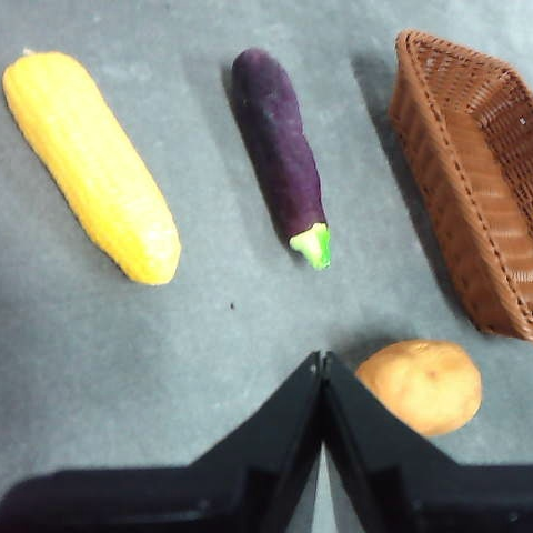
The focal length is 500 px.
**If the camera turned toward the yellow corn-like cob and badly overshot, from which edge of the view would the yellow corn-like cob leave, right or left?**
right

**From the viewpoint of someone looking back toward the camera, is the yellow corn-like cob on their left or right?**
right

